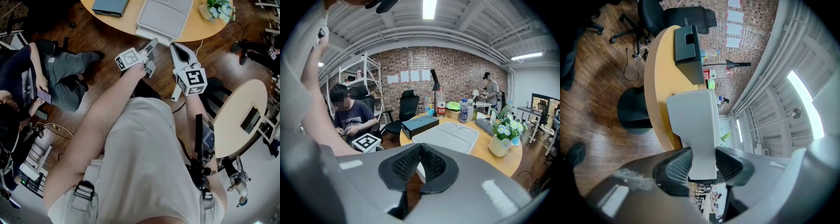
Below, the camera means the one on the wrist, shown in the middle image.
Along the camera's viewing axis, the brick wall @ x=464, y=66 is 4.8 feet out.
The bottle @ x=441, y=104 and the pale sheets @ x=415, y=75 sit about 4.3 feet from each other.
Relative to the camera, the pale sheets @ x=415, y=75 sit at a depth of 5.1 feet.
By my estimate, point x=454, y=93 is 5.6 feet from the camera.
Point x=389, y=95 is at a depth of 5.4 feet.
When the bottle @ x=441, y=104 and point x=404, y=72 are compared by camera distance, the farther is point x=404, y=72.
From the viewpoint of this photo, point x=417, y=133 is 1.3 feet away.
